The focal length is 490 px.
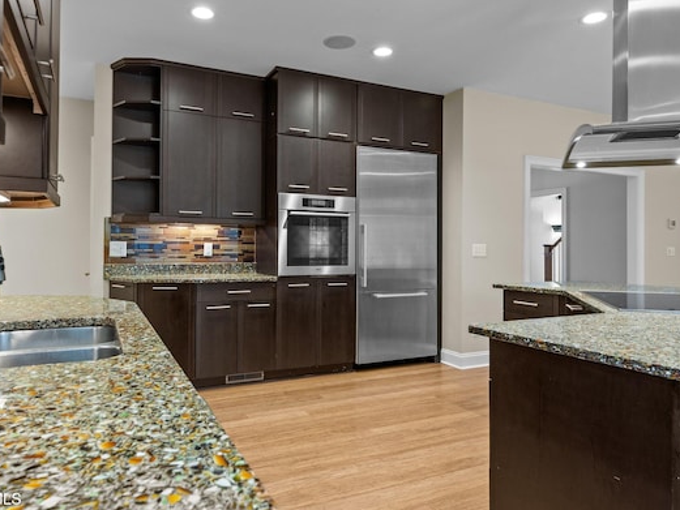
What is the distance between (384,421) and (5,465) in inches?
110

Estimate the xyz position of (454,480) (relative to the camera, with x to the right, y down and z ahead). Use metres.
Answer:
(0.54, 1.07, 2.36)

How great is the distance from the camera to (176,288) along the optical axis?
12.2 feet

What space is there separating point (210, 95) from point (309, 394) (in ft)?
8.40

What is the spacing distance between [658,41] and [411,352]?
3.05 m

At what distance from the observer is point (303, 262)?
412 cm

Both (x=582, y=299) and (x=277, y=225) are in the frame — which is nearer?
(x=582, y=299)

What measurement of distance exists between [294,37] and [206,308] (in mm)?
2136

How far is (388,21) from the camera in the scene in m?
3.24

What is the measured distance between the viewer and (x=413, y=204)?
461cm

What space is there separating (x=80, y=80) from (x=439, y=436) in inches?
162

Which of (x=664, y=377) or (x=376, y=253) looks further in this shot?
(x=376, y=253)

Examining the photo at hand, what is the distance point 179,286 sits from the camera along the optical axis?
146 inches

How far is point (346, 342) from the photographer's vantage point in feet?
14.1

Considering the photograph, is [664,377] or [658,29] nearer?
[664,377]

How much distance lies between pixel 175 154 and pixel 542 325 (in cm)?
315

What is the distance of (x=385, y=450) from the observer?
2676 millimetres

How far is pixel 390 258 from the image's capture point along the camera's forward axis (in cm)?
449

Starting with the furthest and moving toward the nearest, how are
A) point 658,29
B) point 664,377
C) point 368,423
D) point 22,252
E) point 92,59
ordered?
point 22,252 > point 92,59 > point 368,423 > point 658,29 > point 664,377

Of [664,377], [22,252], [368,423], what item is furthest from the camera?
[22,252]

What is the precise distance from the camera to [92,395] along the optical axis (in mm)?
801

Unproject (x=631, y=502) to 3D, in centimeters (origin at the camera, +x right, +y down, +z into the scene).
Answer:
(75, 64, 130)

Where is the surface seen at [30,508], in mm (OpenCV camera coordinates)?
(-286, 234, 441)
